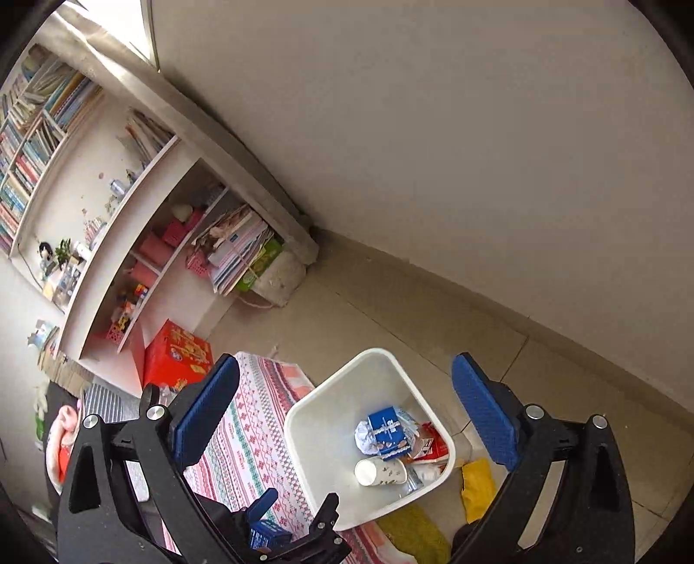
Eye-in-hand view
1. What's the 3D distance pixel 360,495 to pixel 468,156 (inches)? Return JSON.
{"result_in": 21.4}
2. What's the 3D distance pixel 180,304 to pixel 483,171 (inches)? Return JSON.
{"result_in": 56.0}
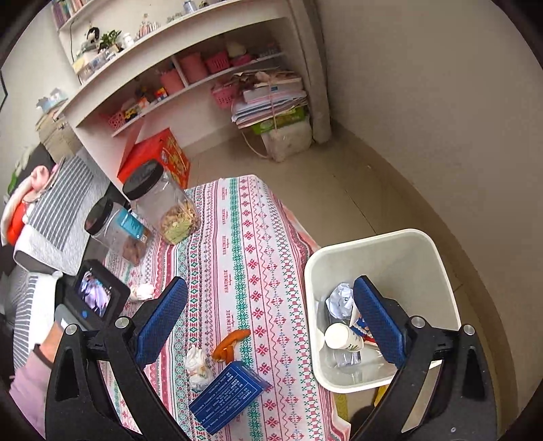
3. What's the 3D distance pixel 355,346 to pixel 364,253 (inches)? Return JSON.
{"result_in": 8.4}
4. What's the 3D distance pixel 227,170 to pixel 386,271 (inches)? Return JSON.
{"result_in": 34.1}
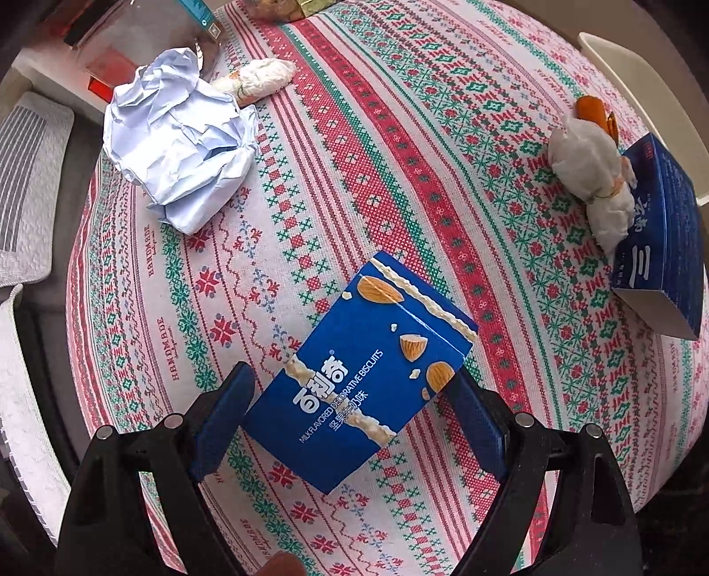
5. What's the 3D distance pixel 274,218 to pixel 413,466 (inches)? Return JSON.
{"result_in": 5.7}
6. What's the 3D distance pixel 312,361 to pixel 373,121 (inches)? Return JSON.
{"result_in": 5.1}
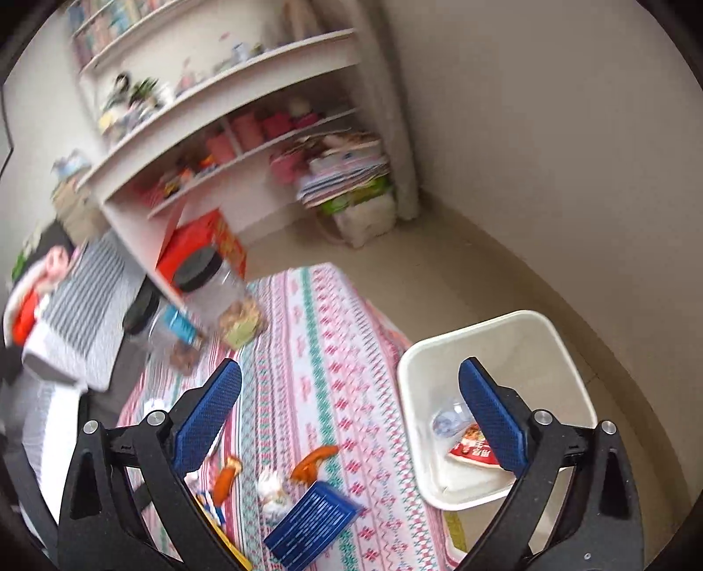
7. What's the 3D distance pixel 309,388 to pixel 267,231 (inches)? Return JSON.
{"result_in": 42.8}
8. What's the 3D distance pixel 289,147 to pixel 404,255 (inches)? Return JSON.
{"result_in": 27.0}
